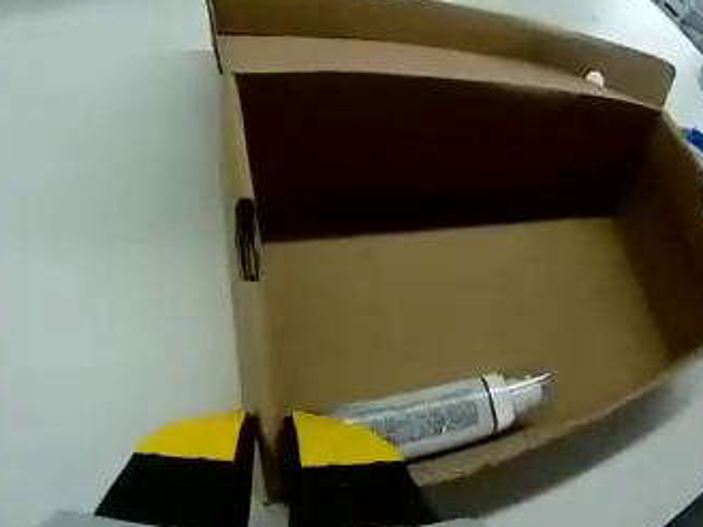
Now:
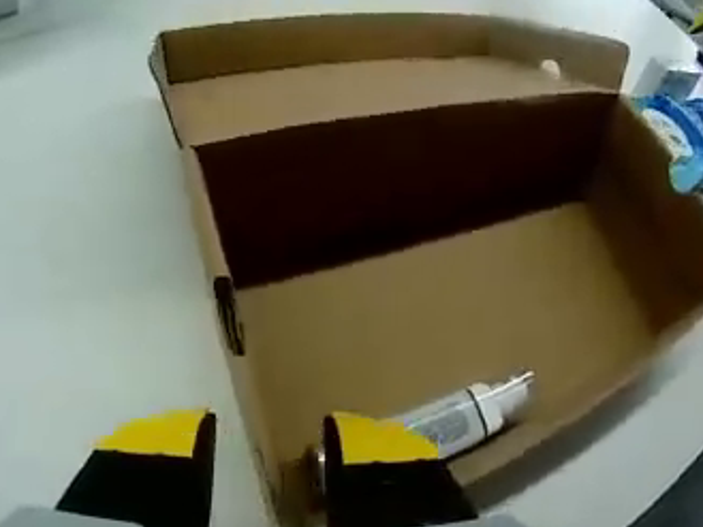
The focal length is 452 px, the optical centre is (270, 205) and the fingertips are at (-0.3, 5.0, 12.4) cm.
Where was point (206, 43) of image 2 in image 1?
[256, 0]
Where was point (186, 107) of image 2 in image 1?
[230, 53]
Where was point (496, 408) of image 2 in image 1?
[509, 404]
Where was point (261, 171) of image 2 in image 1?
[300, 116]
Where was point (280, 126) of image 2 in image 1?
[325, 70]
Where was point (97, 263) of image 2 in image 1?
[119, 205]
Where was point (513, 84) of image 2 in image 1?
[559, 82]
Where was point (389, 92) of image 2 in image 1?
[437, 66]
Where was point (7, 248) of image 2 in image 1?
[29, 178]
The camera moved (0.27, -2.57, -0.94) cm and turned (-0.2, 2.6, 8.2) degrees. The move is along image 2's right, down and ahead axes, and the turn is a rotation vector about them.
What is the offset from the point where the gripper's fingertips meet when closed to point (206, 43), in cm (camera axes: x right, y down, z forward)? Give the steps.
In image 1: (256, 0)
Lens distortion: too large to triangulate
Depth by eye ≈ 31.1 cm
Right of the camera ≈ -4.7 cm
Down from the camera ≈ -11.8 cm
From the fingertips = (right, down, depth) - fingertips = (-4.7, -11.8, 31.1) - (-0.3, 5.0, 12.4) = (-4.4, -16.8, 18.7) cm
If I closed now, would that point be between the fingertips? no
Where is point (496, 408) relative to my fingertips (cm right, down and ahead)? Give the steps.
In image 1: (509, 404)
Lens distortion: too large to triangulate
Depth by eye ≈ 18.0 cm
Right of the camera ≈ 10.8 cm
Down from the camera ≈ 9.7 cm
From the fingertips = (right, down, depth) - fingertips = (10.8, 9.7, 18.0) - (-0.3, 5.0, 12.4) = (11.1, 4.7, 5.6) cm
If I closed now, would that point be between the fingertips? no
